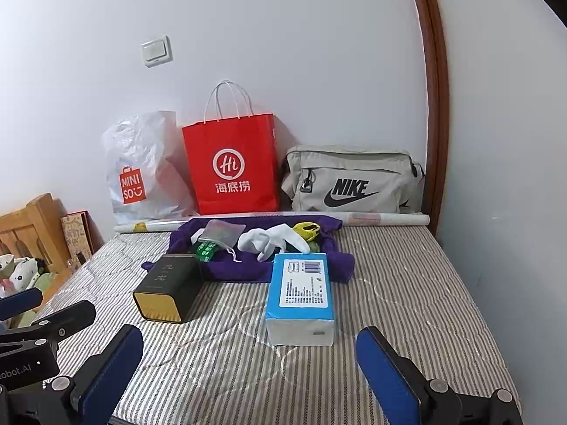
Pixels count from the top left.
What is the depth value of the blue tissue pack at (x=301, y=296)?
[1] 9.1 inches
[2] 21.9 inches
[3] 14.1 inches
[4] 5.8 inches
3
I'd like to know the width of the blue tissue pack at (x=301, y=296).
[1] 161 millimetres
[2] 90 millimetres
2
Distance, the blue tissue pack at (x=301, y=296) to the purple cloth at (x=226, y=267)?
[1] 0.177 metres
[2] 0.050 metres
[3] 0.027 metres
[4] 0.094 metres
1
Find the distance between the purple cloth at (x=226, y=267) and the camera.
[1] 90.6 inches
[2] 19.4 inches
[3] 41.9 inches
2
